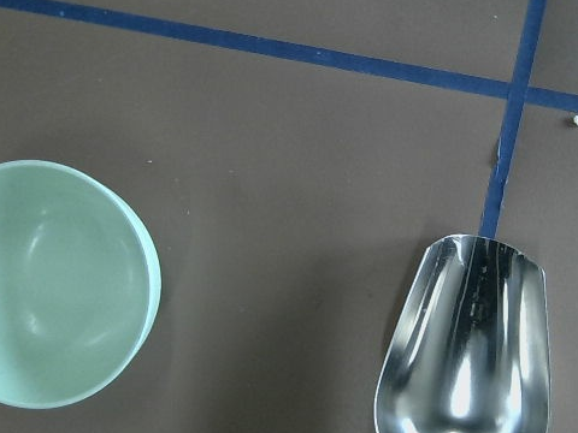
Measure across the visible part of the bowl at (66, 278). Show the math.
Physical size: about 13.7 cm
Edges: (65, 166), (65, 404)
Size in the image = 404 - 166 = 238 px
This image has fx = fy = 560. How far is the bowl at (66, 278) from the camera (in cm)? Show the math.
Distance = focal length * physical size / size in the image = 560 * 13.7 / 238 = 32.2 cm
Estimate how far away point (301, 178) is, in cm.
34.7
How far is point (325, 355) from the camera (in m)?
0.351
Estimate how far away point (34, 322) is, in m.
0.352
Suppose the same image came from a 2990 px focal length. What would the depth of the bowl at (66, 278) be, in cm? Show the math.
Distance = focal length * physical size / size in the image = 2990 * 13.7 / 238 = 172.1 cm
